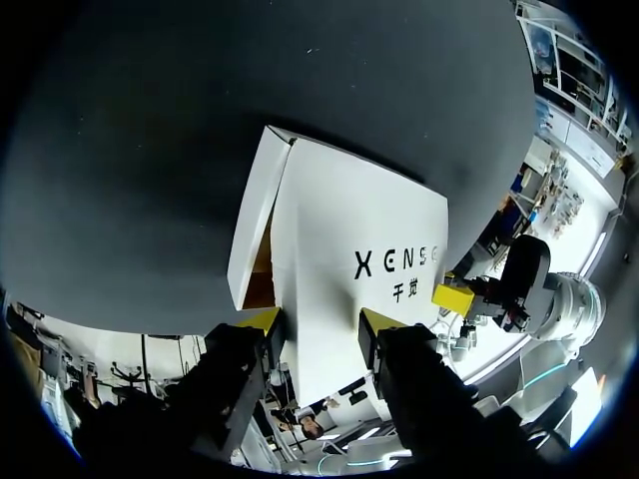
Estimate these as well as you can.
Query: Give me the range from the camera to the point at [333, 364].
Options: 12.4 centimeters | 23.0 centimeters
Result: 12.4 centimeters
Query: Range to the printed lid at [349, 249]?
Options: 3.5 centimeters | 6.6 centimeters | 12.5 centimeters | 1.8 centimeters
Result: 12.5 centimeters
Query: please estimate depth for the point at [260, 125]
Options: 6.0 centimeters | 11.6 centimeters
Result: 11.6 centimeters
